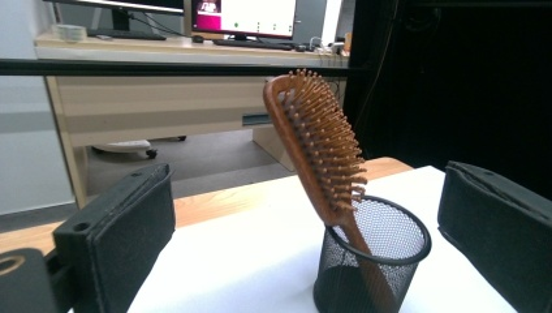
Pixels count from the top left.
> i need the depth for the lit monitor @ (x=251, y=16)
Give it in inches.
63.3 in
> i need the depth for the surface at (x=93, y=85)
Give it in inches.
43.8 in
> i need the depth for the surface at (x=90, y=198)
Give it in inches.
53.8 in
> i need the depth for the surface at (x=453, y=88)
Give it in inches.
49.6 in
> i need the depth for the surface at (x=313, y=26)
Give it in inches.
157.9 in
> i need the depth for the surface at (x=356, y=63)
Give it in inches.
54.3 in
